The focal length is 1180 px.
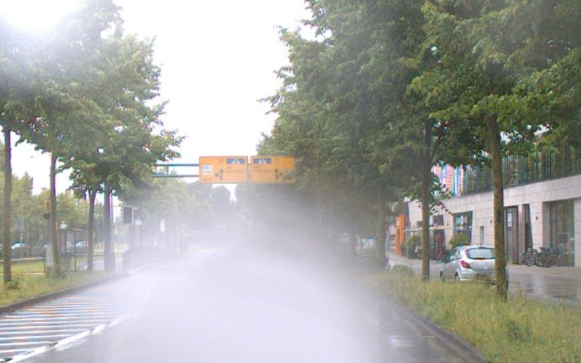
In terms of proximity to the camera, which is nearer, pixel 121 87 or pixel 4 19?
pixel 4 19

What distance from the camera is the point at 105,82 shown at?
42.5 metres

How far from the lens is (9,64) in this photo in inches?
1252

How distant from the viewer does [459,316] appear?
66.7 ft

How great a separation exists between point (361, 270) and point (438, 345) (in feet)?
70.6

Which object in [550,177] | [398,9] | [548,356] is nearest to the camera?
[548,356]

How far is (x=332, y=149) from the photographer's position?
172ft

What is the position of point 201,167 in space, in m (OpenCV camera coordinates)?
(-5.85, -0.86, 78.86)

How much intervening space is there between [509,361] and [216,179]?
65.7 metres

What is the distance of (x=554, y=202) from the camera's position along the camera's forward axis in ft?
227

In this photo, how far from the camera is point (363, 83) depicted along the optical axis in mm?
34711

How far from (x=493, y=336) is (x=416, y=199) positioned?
19.0m

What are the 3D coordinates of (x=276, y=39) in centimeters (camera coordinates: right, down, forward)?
(-40, -404, 3559)

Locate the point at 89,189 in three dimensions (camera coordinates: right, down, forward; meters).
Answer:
(-9.15, 0.35, 54.34)

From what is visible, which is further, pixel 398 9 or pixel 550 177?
pixel 550 177

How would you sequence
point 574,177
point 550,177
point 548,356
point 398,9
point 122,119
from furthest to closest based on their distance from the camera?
point 550,177 → point 574,177 → point 122,119 → point 398,9 → point 548,356

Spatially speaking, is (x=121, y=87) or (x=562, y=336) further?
(x=121, y=87)

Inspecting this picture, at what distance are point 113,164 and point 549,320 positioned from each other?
3598cm

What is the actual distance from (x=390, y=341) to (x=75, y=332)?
39.1 meters

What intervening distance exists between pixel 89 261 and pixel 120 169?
4.60 metres

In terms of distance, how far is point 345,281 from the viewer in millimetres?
43292

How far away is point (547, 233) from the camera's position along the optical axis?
70451 millimetres

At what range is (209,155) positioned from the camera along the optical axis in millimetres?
78906
